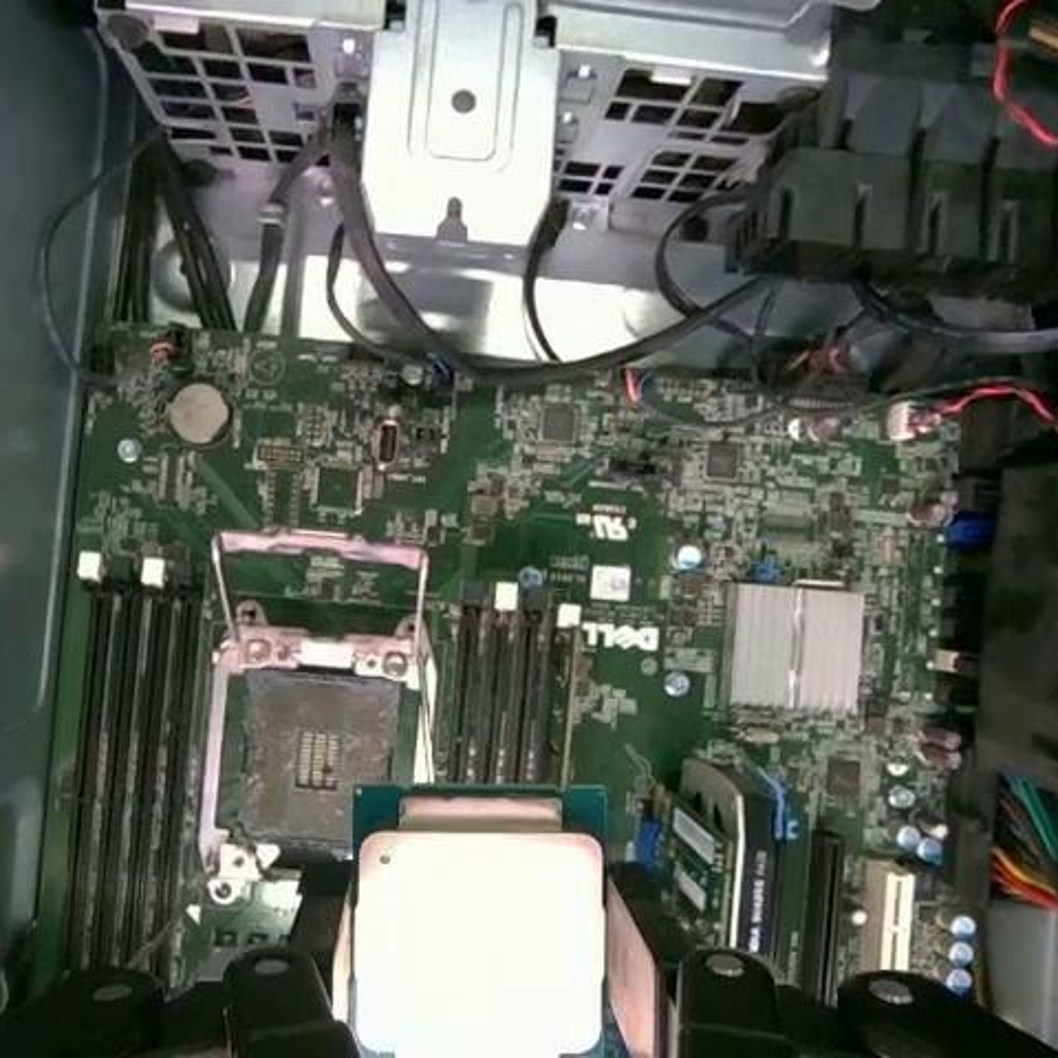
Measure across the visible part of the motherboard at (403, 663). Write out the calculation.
Actual size: about 30.2 cm
Endpoints: (61, 653), (934, 681)
Size in pixels = sqrt((934 - 61)^2 + (681 - 653)^2) = 873 px
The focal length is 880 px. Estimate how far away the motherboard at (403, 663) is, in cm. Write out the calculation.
Distance from the camera = focal length * actual size / size in pixels = 880 * 30.2 / 873 = 30.4 cm
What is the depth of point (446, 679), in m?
0.30
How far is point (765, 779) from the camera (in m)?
0.29
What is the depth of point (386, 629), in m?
0.30
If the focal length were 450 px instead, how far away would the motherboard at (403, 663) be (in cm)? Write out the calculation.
Distance from the camera = focal length * actual size / size in pixels = 450 * 30.2 / 873 = 15.6 cm
